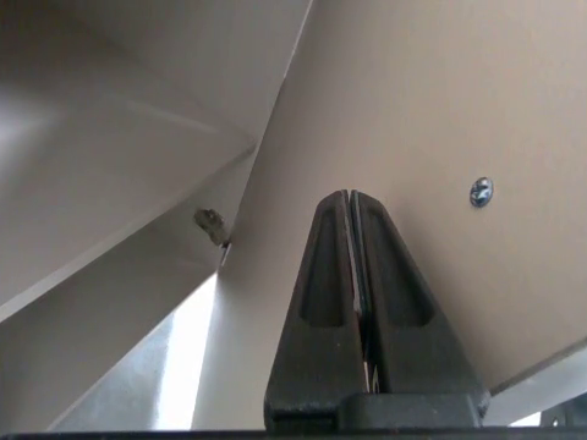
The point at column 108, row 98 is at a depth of 18 inches.
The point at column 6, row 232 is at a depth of 12 inches.
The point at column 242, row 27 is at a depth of 17 inches.
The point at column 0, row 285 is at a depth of 11 inches.
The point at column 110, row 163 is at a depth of 15 inches.
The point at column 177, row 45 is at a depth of 19 inches.
